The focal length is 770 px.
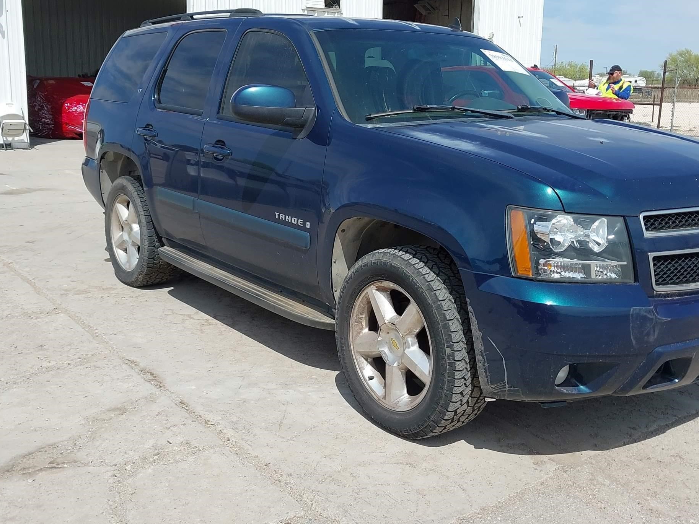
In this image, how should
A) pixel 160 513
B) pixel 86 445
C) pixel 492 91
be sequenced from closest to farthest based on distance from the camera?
pixel 160 513
pixel 86 445
pixel 492 91

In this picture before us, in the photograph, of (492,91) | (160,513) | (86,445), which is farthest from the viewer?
(492,91)

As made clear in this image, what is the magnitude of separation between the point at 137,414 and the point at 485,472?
1595 mm

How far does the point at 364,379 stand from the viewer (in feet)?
11.5

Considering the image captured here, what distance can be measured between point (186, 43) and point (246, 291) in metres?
1.83

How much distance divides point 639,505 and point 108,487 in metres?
2.02

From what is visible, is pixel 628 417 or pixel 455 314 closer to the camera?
pixel 455 314

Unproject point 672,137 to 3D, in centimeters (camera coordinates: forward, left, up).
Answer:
(380, -162, 63)

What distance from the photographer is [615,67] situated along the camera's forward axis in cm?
1483

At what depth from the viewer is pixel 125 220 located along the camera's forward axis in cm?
554

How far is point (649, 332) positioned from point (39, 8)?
92.8 feet

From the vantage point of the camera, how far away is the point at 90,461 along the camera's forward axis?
3.20 meters

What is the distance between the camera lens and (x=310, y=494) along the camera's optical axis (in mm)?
2957

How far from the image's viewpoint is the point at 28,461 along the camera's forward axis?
3.20 meters

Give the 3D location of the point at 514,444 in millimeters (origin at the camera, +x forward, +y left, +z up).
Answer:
(3404, -726, -802)

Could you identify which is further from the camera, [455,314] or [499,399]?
[499,399]

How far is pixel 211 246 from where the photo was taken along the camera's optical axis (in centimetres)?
459

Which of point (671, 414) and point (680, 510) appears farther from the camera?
point (671, 414)

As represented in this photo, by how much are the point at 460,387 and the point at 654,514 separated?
0.84 metres

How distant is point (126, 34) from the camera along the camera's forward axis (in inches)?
234

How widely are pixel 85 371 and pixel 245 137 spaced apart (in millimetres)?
1495

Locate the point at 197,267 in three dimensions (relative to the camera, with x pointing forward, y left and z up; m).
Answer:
(4.68, 0.91, -0.03)

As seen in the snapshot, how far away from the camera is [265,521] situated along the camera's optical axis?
9.11 feet
